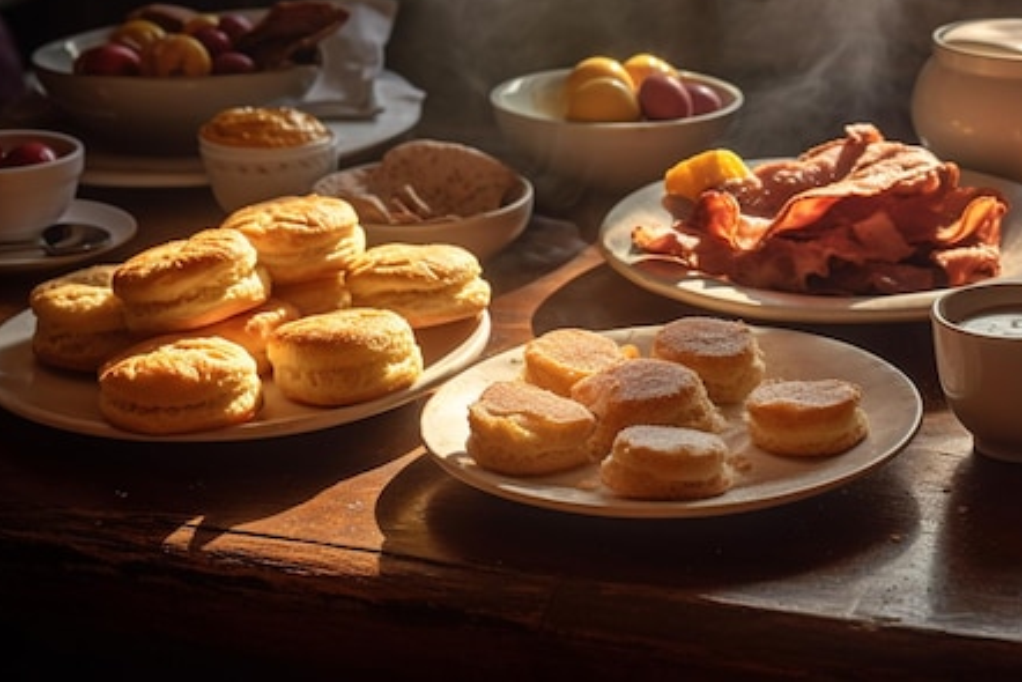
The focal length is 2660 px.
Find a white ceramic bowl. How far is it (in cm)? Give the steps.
Pixel: (153, 98)
Endpoints: (45, 91), (297, 100)
Size in pixels = √((297 − 45)² + (100 − 91)²) = 252 px
Physical size ≈ 17.2 cm
Depth = focal length × physical size ÷ size in pixels = 2660 × 17.2 ÷ 252 = 181.6 cm
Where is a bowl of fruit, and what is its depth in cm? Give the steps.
Pixel: (181, 70)
Endpoints: (49, 98), (347, 15)
Size in pixels = √((347 − 49)² + (98 − 15)²) = 309 px
Physical size ≈ 21.2 cm
Depth = focal length × physical size ÷ size in pixels = 2660 × 21.2 ÷ 309 = 182.5 cm
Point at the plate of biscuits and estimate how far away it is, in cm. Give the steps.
Pixel: (671, 419)
Endpoints: (421, 428), (921, 410)
Size in pixels = √((921 − 421)² + (428 − 410)²) = 500 px
Physical size ≈ 25.1 cm
Depth = focal length × physical size ÷ size in pixels = 2660 × 25.1 ÷ 500 = 133.5 cm
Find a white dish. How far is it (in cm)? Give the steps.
Pixel: (754, 470)
Endpoints: (431, 451), (921, 419)
Size in pixels = √((921 − 431)² + (451 − 419)²) = 491 px
Physical size ≈ 24.8 cm
Depth = focal length × physical size ÷ size in pixels = 2660 × 24.8 ÷ 491 = 134.4 cm
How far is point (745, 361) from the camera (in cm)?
139.9
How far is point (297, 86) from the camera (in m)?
1.854
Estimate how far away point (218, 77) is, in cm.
180.9
